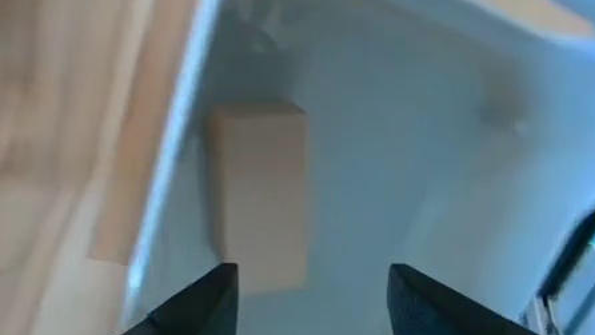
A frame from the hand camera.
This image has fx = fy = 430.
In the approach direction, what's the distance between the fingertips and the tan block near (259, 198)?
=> Approx. 4.1 cm.
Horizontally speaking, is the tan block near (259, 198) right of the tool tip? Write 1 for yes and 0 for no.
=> 0
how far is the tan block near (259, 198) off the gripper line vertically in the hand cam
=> Roughly 1.0 cm up.
